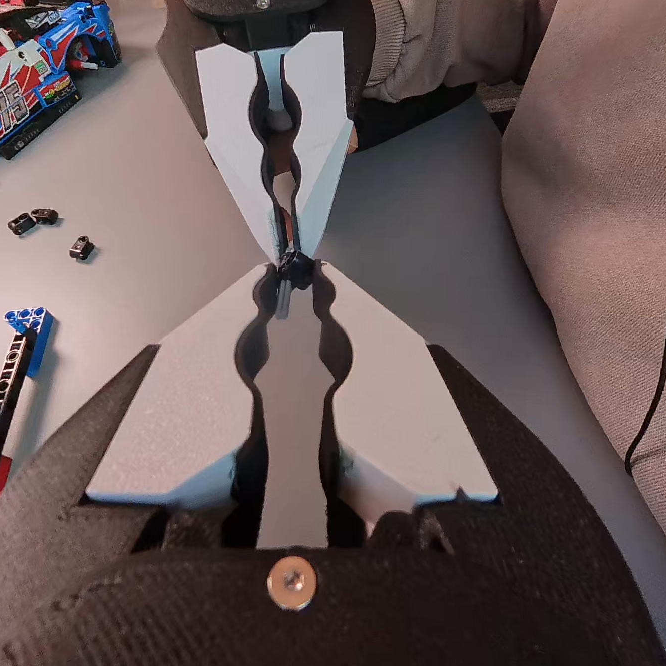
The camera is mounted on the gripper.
Range to the grey table at pixel (147, 294)?
=> 0.228 m
Depth to the spot at pixel (22, 54), please.
=> 0.293 m
From the spot at pixel (500, 212), how far is the spot at pixel (575, 262)?
=> 0.085 m
Estimate, in the real 3D scene, the distance from the grey table at pixel (147, 294) to the small black connector at pixel (296, 264).
=> 0.129 m
Which of these is closer to the viewer: the small black connector at pixel (296, 264) or the spot at pixel (412, 400)?
=> the spot at pixel (412, 400)
Tell me if the spot at pixel (500, 212) is beyond 0.1 m from the camera. Answer yes or no.
=> yes
Compute the depth of the spot at pixel (237, 328) in camera coordinates.
=> 0.099 m
